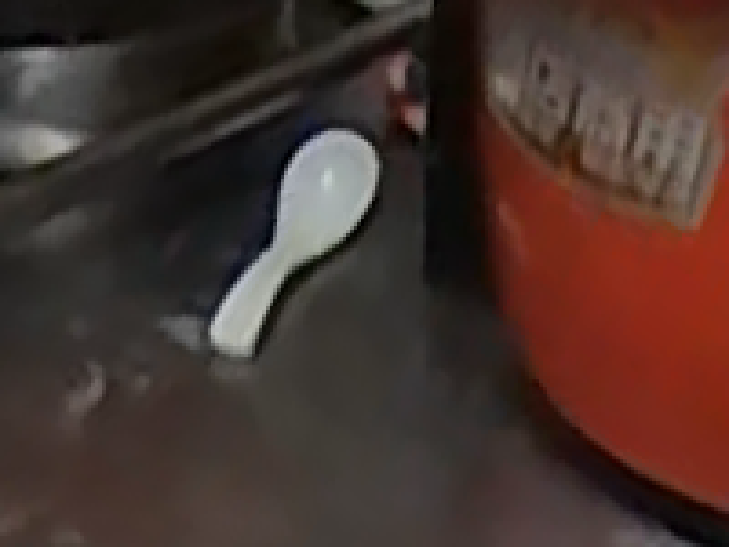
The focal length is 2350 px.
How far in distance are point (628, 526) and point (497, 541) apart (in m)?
0.045

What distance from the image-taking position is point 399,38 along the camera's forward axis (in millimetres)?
1049

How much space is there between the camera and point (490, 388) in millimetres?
857

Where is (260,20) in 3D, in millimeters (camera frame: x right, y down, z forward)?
(-48, -118, 1100)

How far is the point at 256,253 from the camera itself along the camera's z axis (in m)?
0.967

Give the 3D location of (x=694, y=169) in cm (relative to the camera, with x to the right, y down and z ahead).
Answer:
(9.8, -3.1, 69.1)

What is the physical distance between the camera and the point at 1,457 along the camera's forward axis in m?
0.854

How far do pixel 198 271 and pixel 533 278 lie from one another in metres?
0.177

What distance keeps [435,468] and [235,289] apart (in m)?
0.147

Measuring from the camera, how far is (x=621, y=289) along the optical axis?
785mm

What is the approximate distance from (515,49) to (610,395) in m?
0.130

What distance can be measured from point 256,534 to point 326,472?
4.1 cm

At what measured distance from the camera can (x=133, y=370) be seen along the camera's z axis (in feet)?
2.931

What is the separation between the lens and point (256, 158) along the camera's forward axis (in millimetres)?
1012

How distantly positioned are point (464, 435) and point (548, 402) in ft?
0.109

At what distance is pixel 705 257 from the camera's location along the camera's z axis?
735 mm

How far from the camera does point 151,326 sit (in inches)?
35.76

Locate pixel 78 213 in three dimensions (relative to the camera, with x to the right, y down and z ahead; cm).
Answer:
(-11.5, -2.5, 96.8)

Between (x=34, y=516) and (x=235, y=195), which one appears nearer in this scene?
(x=34, y=516)

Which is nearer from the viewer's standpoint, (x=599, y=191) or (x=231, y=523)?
(x=599, y=191)

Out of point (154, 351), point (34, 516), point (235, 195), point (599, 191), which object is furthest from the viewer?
point (235, 195)

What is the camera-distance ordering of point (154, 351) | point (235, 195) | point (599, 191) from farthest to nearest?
point (235, 195)
point (154, 351)
point (599, 191)
